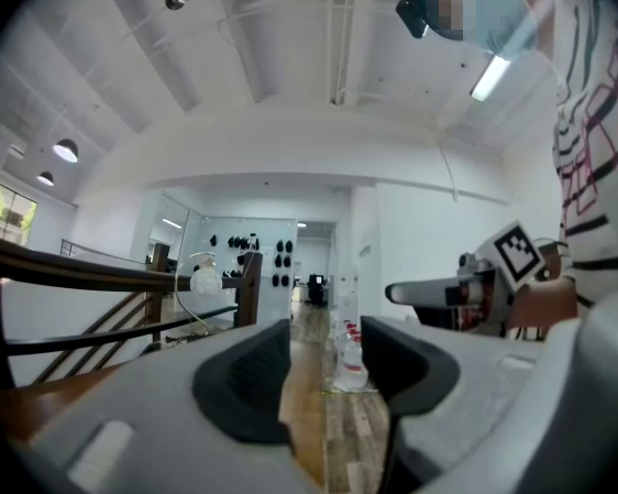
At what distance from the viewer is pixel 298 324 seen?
12.104 ft

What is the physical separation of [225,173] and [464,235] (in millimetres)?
3027

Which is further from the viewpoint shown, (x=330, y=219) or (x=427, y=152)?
(x=330, y=219)

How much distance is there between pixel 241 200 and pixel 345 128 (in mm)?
3022

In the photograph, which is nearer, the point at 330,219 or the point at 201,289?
the point at 201,289

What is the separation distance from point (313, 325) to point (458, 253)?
10.527 ft

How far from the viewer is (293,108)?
6.563ft

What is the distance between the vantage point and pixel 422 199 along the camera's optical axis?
1.64m

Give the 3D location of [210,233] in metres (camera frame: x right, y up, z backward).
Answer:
(-2.493, 0.311, -3.881)

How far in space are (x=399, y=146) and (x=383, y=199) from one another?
0.84m

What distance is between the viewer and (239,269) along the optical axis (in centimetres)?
367.1

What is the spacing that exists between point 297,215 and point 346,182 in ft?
6.86

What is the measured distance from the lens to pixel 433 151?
1.71 m

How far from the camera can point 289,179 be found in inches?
74.97

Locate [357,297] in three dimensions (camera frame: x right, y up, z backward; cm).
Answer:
(76.5, -80.9, -250.2)

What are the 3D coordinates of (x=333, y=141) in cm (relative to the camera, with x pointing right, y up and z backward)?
(29.4, 131.1, -181.0)

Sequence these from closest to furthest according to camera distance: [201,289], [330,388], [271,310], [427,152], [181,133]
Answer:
[201,289] → [330,388] → [427,152] → [181,133] → [271,310]

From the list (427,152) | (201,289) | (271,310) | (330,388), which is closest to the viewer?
(201,289)

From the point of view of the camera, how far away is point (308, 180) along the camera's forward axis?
1903 mm

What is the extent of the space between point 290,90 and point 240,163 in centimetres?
145.4

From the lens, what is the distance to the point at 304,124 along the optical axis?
6.256ft

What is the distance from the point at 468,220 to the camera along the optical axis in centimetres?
153.8

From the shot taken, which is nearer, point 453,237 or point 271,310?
point 453,237
